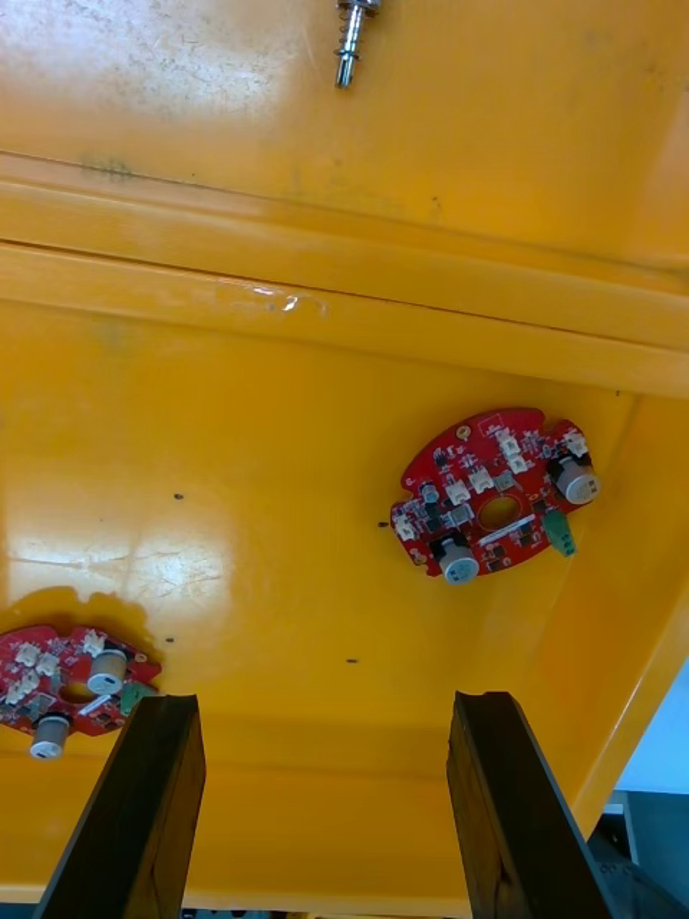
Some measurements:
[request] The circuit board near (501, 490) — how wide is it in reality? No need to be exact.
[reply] 3 inches
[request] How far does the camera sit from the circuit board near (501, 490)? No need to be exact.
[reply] 10 inches
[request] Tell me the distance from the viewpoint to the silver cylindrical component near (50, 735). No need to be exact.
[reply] 11 inches
